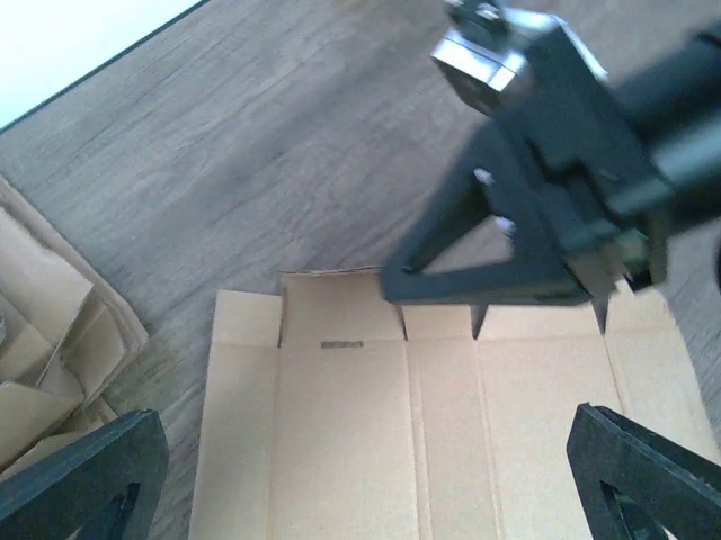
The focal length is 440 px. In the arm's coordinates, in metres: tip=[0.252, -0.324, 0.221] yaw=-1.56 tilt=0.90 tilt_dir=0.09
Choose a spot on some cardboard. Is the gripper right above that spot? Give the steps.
Cardboard: pixel (362, 419)
Going straight down, the gripper lands at: (399, 474)
Error right in the picture ≈ -0.024 m
Error up in the picture ≈ 0.035 m
Picture right, in the arm's axes = (cos(yaw), sin(yaw)) = (cos(-1.56), sin(-1.56)) = (0.011, -1.000)
Picture up, in the arm's axes = (-sin(yaw), cos(yaw)) = (1.000, 0.011)
Move = error right * picture right + error up * picture up = -0.024 * (0.011, -1.000) + 0.035 * (1.000, 0.011) = (0.035, 0.024) m
New position = tip + move = (0.252, -0.324) + (0.035, 0.024) = (0.287, -0.300) m
Length of the move = sqrt(0.035^2 + 0.024^2) = 0.042 m
Lined up (within 0.02 m)? 0.042 >= 0.02, so no
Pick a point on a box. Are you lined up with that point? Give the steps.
Box: pixel (73, 332)
Going straight down, the gripper lands at: (399, 474)
Error right in the picture ≈ -0.241 m
Error up in the picture ≈ 0.099 m
Picture right, in the arm's axes = (cos(yaw), sin(yaw)) = (cos(-1.56), sin(-1.56)) = (0.011, -1.000)
Picture up, in the arm's axes = (-sin(yaw), cos(yaw)) = (1.000, 0.011)
Move = error right * picture right + error up * picture up = -0.241 * (0.011, -1.000) + 0.099 * (1.000, 0.011) = (0.096, 0.242) m
New position = tip + move = (0.252, -0.324) + (0.096, 0.242) = (0.348, -0.082) m
Length of the move = sqrt(0.096^2 + 0.242^2) = 0.260 m
Lined up (within 0.02 m)? 0.260 >= 0.02, so no
